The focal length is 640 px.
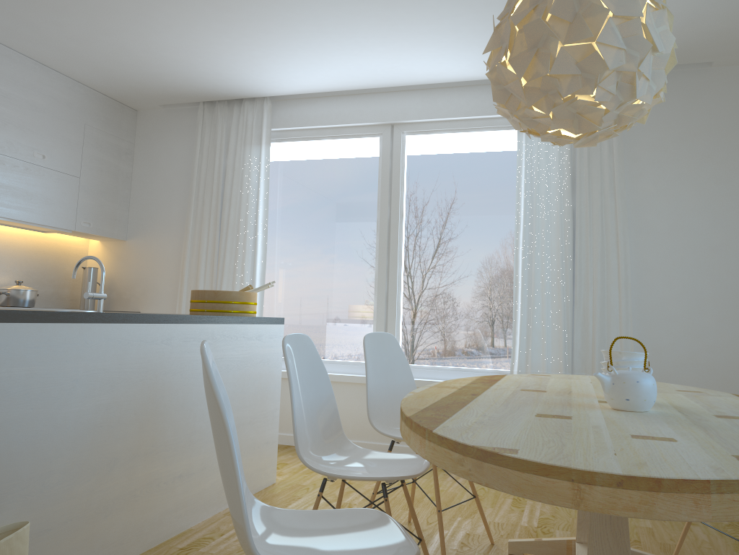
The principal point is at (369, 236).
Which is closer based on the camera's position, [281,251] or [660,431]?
[660,431]

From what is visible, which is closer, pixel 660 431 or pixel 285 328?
pixel 660 431

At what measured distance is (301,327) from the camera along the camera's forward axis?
4992 mm

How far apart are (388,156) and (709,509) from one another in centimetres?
406

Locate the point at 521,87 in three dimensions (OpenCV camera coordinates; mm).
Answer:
(499, -492, 2097)

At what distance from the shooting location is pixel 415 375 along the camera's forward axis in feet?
15.2

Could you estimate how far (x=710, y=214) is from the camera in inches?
163

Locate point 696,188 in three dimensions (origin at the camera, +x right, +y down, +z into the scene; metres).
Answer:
(2.14, -0.32, 4.19)

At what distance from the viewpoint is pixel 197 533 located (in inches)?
111

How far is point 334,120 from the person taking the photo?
5042 mm

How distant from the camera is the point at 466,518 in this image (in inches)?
124

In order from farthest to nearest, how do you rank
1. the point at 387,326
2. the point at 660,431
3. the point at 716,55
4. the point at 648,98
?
the point at 387,326
the point at 716,55
the point at 648,98
the point at 660,431

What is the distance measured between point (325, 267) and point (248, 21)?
1960 millimetres

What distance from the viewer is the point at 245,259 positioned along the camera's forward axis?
5.00 metres

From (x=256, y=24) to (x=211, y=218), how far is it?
72.0 inches

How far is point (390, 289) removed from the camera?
15.7 ft

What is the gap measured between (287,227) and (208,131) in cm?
107

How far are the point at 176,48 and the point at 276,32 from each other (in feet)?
2.51

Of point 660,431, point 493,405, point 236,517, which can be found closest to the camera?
point 236,517

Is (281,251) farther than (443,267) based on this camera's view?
Yes

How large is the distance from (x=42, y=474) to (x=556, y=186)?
347cm

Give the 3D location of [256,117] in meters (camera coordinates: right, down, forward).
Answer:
(-0.92, -0.97, 5.19)

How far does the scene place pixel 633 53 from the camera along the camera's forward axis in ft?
6.48
